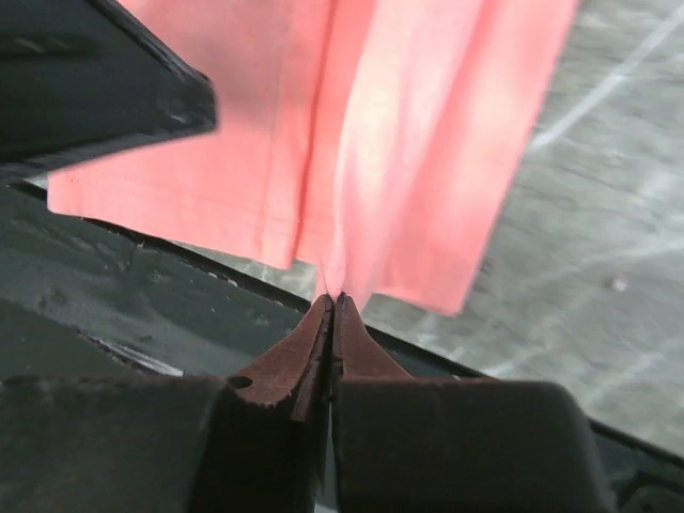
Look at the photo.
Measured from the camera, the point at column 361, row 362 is 87mm away.
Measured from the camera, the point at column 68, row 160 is 94mm away.
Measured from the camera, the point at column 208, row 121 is 118mm away.
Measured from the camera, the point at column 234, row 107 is 196mm away.
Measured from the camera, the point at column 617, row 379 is 223mm away.
